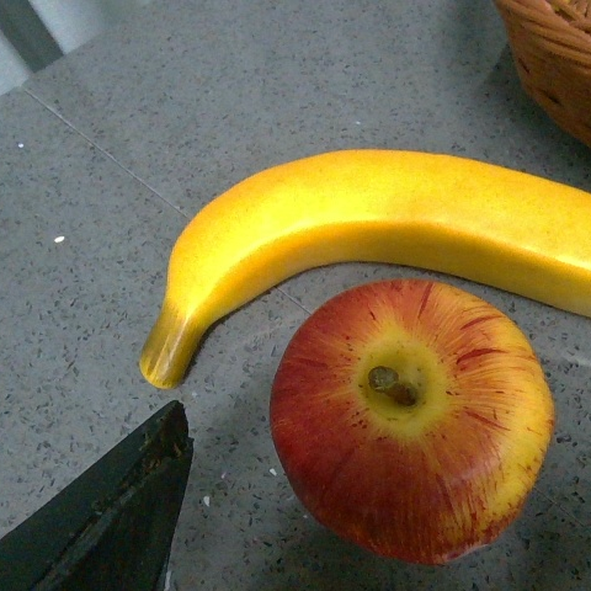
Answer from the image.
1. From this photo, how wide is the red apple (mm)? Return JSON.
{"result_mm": 60}
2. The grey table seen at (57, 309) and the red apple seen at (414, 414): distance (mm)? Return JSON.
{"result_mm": 169}
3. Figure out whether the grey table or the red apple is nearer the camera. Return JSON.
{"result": "red apple"}
